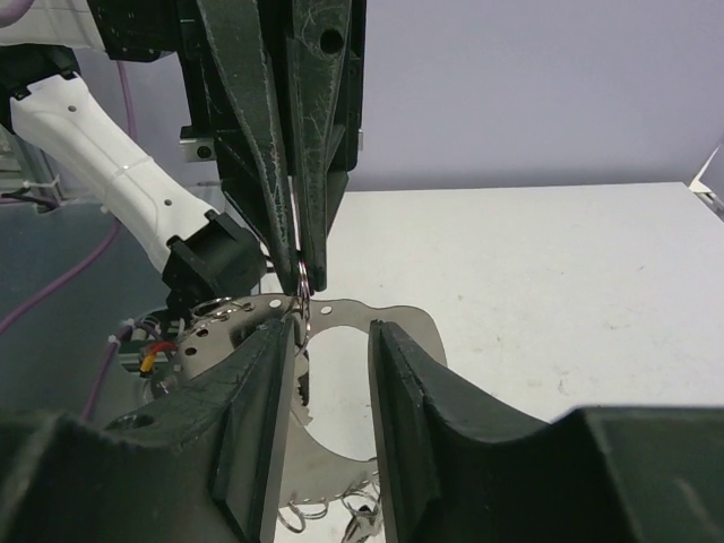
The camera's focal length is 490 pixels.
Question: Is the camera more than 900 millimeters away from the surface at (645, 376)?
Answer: Nope.

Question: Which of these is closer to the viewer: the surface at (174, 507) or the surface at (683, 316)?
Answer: surface at (174, 507)

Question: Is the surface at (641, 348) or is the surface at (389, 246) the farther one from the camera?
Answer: surface at (389, 246)

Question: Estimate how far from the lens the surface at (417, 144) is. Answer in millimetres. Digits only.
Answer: 736

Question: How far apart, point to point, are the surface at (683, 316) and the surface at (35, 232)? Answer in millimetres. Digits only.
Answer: 843

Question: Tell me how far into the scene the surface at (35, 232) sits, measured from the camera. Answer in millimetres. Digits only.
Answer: 633

